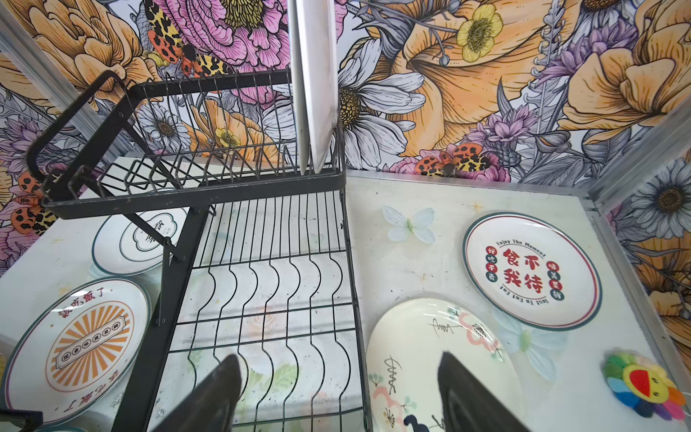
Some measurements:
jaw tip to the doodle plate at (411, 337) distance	31 cm
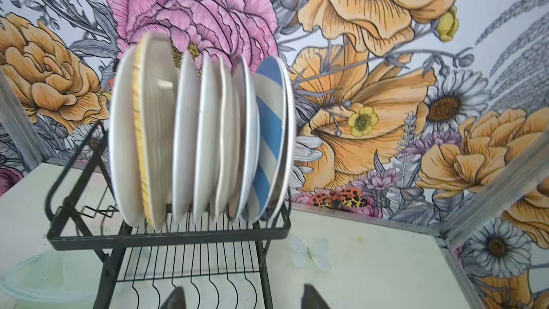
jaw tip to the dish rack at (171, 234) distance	17 cm
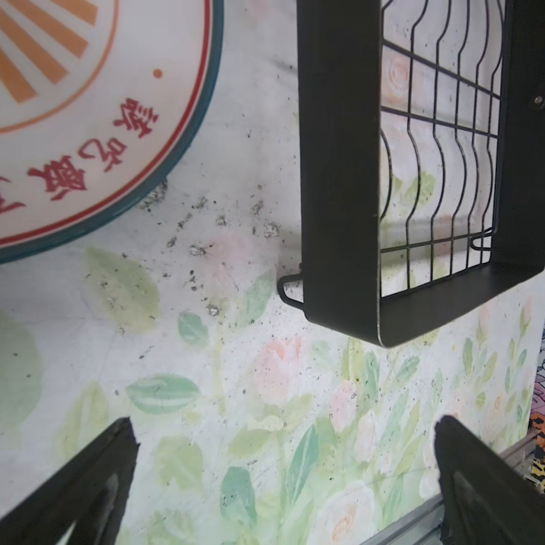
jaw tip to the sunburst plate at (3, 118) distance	14 cm
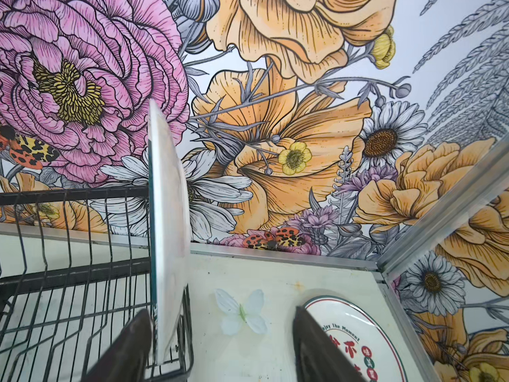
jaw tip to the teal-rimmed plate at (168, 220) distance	5 cm
